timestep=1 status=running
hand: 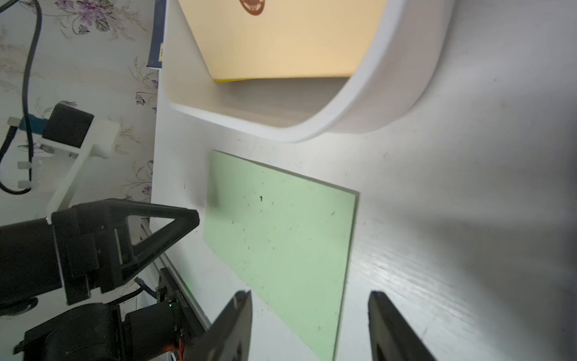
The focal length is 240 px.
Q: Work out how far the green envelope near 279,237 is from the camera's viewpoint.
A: About 20.7 centimeters.
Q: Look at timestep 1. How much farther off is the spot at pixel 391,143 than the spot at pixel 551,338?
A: Depth difference is 4.5 centimeters.
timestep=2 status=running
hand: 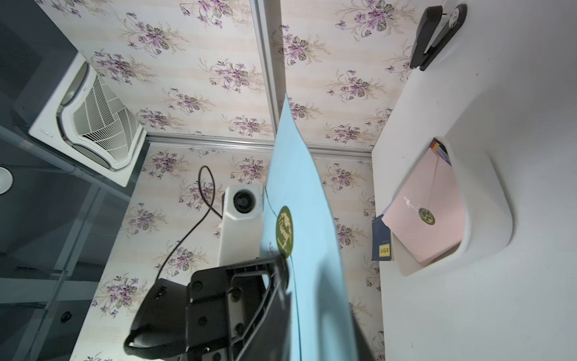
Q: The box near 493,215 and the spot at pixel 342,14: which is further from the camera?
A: The spot at pixel 342,14 lies farther out.
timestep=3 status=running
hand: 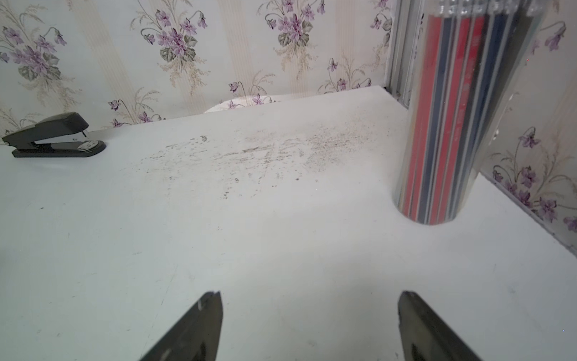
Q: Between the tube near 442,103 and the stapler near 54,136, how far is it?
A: Looks like 53.7 centimeters.
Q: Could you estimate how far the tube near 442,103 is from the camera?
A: Approximately 16.8 centimeters.
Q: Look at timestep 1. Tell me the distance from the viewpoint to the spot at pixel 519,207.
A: The camera is 9.0 centimeters from the spot at pixel 519,207.
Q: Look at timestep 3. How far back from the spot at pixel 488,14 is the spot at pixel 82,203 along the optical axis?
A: It's 20.0 centimeters deeper.
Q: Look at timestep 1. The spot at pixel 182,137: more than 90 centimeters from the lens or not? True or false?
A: False
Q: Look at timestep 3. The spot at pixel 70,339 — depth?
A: Depth: 20.6 centimeters.
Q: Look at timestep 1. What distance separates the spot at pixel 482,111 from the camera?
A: It's about 9.8 centimeters away.
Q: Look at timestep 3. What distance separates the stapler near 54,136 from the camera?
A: Somewhere near 40.3 centimeters.
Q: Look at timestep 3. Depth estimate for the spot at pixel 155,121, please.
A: That's 53.8 centimeters.
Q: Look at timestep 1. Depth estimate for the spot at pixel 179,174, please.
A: Close to 40.4 centimeters.
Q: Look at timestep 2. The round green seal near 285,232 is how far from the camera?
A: About 15.6 centimeters.
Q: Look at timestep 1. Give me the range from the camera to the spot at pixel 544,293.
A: I'd say 8.6 centimeters.
